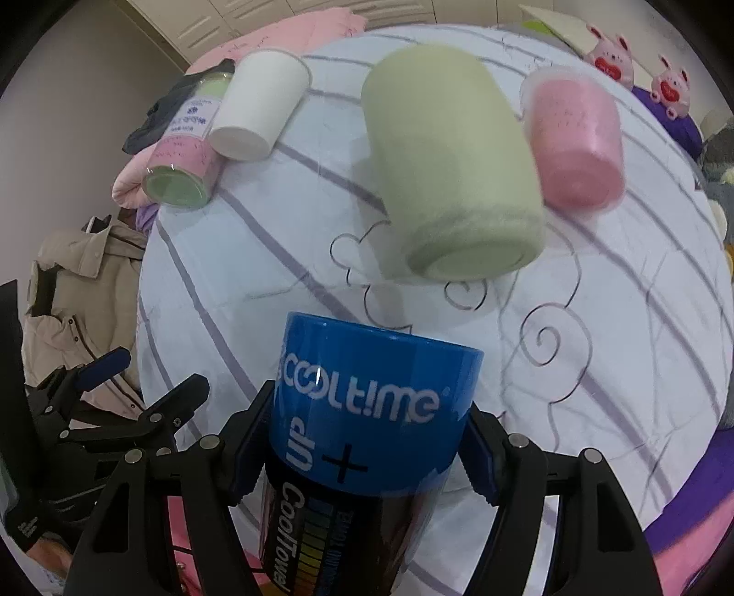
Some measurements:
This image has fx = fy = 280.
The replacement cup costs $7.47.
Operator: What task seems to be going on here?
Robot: The gripper seems to be picking up or placing a container on a table with cups.
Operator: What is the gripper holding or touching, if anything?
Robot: a blue and black cylindrical container
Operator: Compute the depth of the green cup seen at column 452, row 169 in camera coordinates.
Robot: Roughly 3.2 inches
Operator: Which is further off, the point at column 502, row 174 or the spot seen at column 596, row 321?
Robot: The spot seen at column 596, row 321
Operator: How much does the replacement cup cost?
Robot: $7.47
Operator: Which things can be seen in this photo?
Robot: cups, cylindrical containers, a striped round table, clothing, pink animal figures, a black gripper
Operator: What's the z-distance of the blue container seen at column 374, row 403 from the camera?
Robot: Roughly 2.6 inches
